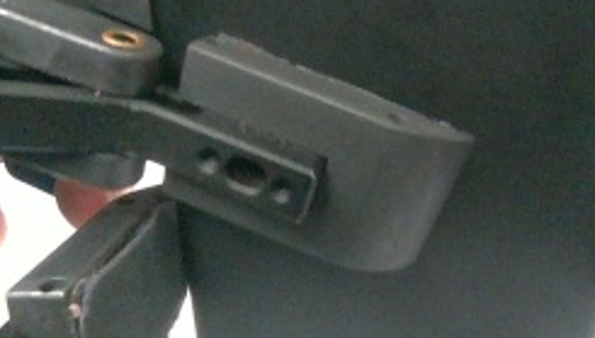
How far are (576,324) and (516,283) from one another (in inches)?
0.54

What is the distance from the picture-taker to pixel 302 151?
0.07 meters

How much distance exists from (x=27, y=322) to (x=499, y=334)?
6.4 cm

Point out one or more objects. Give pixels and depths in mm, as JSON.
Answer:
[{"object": "case", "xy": [472, 283], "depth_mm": 74}]

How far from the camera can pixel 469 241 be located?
0.235ft

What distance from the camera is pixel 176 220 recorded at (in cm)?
8.2

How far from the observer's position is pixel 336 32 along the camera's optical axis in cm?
6.3

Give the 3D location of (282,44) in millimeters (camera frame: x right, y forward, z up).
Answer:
(-2, 64, 15)

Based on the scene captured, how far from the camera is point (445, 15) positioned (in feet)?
0.20

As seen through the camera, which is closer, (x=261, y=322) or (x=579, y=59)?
(x=579, y=59)

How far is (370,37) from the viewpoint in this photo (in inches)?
2.46

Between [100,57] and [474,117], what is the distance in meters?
0.05

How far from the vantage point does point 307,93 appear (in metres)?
0.07

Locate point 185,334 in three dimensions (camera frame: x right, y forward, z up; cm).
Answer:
(-5.3, 25.4, -7.9)

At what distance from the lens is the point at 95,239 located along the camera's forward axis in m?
0.07

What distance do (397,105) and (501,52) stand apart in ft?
0.04
